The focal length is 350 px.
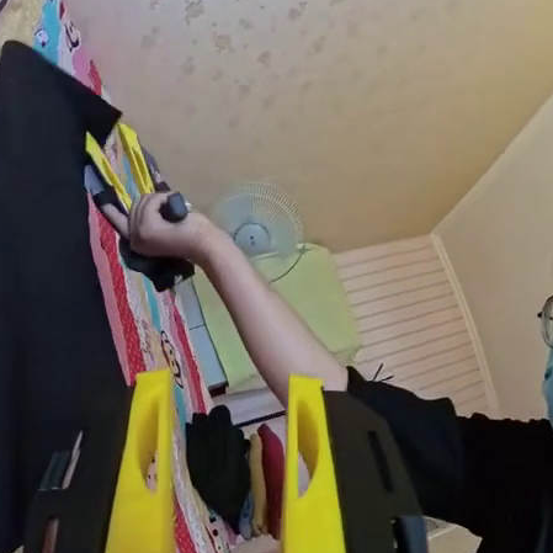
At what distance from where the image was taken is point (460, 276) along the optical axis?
291.5 centimetres

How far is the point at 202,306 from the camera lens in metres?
2.212

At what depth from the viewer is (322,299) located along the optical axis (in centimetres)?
241.8

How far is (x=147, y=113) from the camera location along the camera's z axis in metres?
1.196

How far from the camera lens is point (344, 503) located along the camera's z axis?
0.067 metres

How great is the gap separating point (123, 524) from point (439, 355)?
308.3cm

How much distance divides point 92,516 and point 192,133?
4.887 ft

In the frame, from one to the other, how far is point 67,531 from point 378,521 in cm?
7.1

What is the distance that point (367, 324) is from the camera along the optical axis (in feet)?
8.870

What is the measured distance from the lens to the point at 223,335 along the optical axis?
218.5 cm

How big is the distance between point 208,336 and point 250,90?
4.732 ft

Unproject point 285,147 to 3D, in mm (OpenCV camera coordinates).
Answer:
(49, -612, 1641)

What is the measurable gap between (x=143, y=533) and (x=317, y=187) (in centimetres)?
205.3

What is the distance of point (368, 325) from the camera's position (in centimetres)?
270.3

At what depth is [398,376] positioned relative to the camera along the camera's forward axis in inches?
102.48

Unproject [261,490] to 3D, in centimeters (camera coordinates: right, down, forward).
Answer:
(-3.5, 67.6, 96.6)

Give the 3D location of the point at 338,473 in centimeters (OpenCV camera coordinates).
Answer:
(1.6, 4.7, 7.5)
